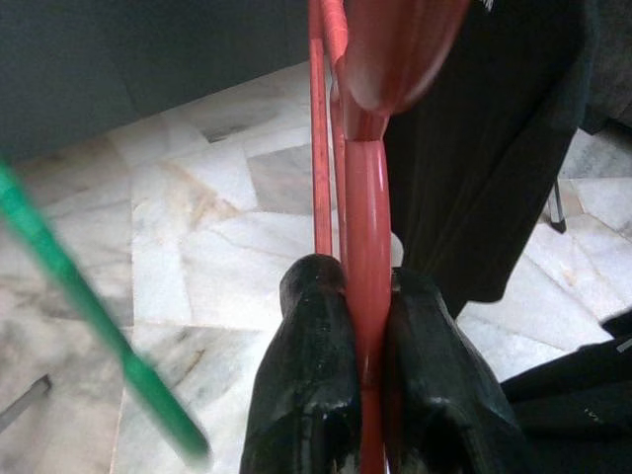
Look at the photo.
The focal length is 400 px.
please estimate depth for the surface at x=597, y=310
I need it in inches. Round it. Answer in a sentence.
The distance between the lens and the surface at x=597, y=310 is 33 inches.

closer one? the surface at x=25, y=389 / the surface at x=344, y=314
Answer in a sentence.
Looking at the surface at x=25, y=389 and the surface at x=344, y=314, what sits nearer the lens is the surface at x=344, y=314.

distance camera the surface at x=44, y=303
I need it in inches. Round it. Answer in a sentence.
Measured from the camera, the surface at x=44, y=303 is 32 inches away.

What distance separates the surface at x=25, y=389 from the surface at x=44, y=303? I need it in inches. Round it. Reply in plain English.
Straight-line distance, the surface at x=25, y=389 to the surface at x=44, y=303: 7 inches.

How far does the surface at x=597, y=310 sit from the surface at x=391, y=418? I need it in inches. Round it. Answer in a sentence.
The vector from the surface at x=391, y=418 to the surface at x=597, y=310 has a length of 38 inches.

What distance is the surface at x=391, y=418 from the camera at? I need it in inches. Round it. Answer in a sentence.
From where the picture was taken, the surface at x=391, y=418 is about 3 inches away.

